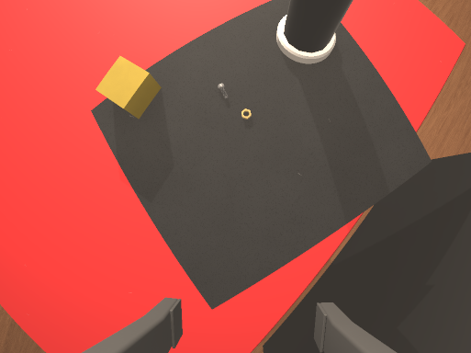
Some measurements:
In the wrist camera image, pointing straight at the bolt requires the gripper to move up.
The side offset from the fingertips to the bolt works out to 4.1 cm left.
Ignoring sideways offset, the block is ahead of the fingertips along the tool axis by 20.7 cm.
In this camera frame, the fingers aim at the block once they move up.
